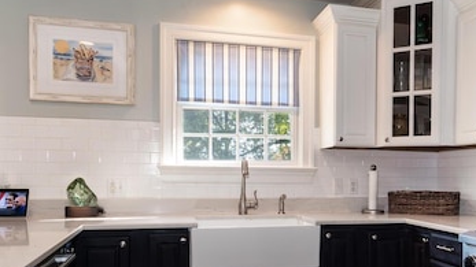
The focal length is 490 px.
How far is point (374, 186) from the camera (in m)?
3.734
